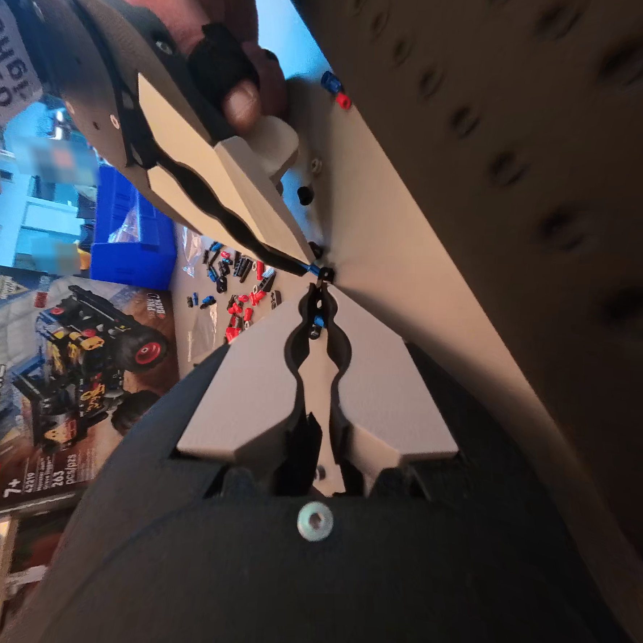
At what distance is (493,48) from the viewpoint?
77mm

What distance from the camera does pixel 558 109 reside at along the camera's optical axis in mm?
66

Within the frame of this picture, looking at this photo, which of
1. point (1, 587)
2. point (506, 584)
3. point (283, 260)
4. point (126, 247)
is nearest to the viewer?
point (506, 584)

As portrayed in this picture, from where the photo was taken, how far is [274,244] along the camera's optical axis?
5.49 inches

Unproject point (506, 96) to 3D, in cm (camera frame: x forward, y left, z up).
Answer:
(7.4, -4.7, 5.7)

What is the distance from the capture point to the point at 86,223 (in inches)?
139.96

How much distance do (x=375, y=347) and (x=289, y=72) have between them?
21.3 centimetres

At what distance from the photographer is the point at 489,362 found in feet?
0.303

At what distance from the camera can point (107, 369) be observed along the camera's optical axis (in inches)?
13.50

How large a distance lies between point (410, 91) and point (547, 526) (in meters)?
0.124

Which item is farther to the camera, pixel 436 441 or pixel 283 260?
pixel 283 260

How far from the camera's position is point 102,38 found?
0.373 feet

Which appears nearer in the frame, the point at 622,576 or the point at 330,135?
the point at 622,576

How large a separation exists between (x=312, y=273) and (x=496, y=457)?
12.6 cm

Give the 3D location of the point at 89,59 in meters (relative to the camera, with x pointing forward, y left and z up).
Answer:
(0.120, 0.097, 0.109)

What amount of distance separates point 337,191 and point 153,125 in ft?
0.295

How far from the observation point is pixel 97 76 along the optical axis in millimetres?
124

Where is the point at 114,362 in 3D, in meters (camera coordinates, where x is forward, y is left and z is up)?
(0.352, 0.253, -0.050)

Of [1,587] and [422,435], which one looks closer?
[422,435]

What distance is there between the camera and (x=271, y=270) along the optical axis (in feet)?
0.648

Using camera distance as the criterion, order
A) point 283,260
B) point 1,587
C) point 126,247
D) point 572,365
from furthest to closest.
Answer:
point 126,247
point 1,587
point 283,260
point 572,365

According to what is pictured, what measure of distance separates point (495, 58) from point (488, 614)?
0.386 ft
